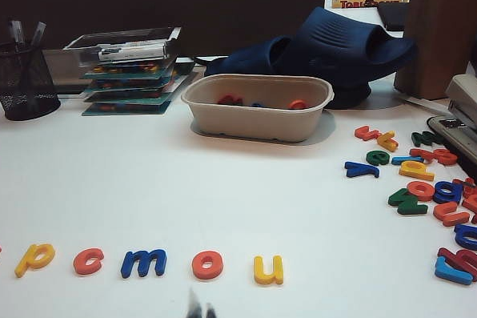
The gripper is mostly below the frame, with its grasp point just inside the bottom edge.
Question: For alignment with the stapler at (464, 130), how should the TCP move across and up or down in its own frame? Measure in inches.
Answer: Right by 10.1 in, then down by 3.6 in

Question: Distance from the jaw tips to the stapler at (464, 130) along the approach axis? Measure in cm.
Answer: 31.8 cm

